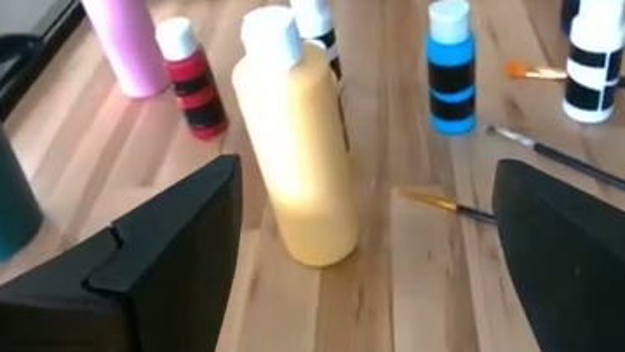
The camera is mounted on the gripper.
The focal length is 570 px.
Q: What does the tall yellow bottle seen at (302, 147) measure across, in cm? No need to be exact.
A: About 5 centimeters.
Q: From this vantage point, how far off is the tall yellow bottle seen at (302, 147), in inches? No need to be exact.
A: Around 11 inches.
